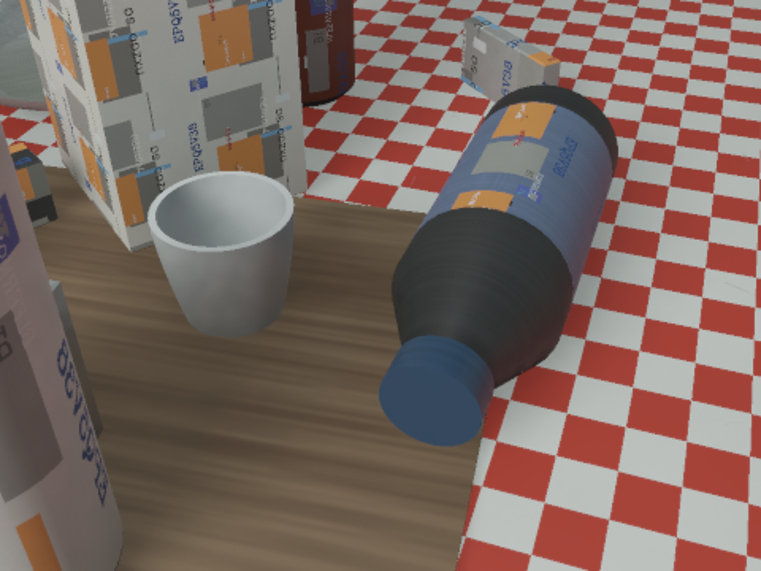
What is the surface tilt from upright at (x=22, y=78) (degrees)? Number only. 90
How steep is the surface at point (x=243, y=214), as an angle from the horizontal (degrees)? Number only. 82
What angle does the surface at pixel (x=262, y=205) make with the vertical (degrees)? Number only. 6
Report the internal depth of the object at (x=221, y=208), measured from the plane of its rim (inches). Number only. 1.5
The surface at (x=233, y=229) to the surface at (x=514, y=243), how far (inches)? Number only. 4.5
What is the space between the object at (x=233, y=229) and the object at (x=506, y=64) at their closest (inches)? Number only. 6.3
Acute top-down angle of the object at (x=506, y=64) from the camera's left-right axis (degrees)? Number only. 59
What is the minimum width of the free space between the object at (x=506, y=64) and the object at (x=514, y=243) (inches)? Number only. 2.7
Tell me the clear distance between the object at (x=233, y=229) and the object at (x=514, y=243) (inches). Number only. 1.5
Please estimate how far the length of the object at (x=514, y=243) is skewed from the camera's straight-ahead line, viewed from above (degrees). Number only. 21
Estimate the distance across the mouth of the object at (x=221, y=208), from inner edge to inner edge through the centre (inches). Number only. 1.7
